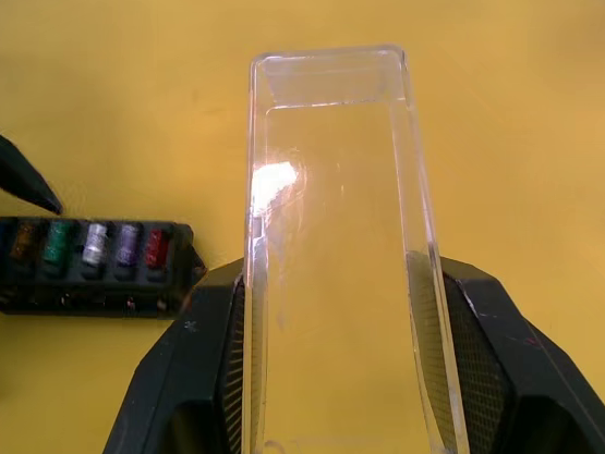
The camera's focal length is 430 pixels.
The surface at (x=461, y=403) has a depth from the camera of 7.0 centimeters.
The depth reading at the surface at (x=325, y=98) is 11.4 centimeters.
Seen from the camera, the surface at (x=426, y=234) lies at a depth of 9.1 centimeters.
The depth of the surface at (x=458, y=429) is 6.9 centimeters.
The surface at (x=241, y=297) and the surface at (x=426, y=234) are 4.1 centimeters apart.
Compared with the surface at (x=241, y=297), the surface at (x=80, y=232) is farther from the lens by 11.9 centimeters.
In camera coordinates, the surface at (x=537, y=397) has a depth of 5.8 centimeters.
